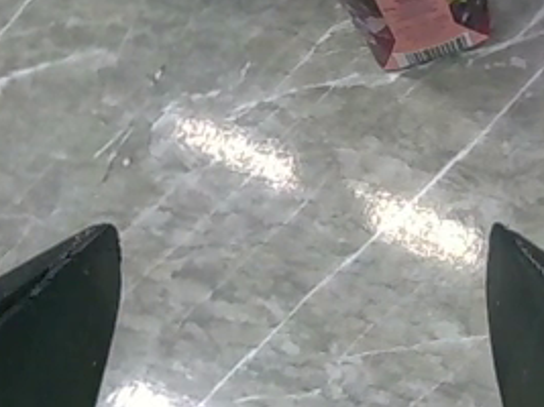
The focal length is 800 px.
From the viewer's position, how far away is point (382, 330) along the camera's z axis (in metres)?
0.398

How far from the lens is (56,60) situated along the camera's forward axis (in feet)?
1.710

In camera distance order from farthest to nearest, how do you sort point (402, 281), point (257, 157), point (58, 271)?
point (257, 157)
point (402, 281)
point (58, 271)

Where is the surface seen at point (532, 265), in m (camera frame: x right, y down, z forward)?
(0.039, 0.009, 0.118)

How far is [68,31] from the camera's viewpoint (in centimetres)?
52.3

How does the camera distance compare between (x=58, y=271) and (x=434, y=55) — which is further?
(x=434, y=55)

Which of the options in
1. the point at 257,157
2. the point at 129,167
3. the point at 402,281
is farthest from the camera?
the point at 129,167

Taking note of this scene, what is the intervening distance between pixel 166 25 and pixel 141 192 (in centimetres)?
10.6

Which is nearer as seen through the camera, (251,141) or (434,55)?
(434,55)

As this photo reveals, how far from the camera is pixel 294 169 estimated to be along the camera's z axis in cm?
43.7

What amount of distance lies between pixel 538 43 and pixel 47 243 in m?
0.302

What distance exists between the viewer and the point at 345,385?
39.9cm

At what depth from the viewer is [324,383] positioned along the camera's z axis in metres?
0.403

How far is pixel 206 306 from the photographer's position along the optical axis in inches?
17.23

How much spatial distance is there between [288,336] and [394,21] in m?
0.167

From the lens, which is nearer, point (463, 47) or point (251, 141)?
point (463, 47)

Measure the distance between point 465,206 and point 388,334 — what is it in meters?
0.074

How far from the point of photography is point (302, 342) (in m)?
0.412

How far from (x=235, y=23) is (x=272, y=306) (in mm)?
170

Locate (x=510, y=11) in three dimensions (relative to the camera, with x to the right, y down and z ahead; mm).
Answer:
(126, -102, 411)

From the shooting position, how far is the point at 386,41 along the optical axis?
0.393 m

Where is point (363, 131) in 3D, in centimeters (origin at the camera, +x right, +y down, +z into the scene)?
(4.9, -3.9, 42.7)

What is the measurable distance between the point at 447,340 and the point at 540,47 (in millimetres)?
156
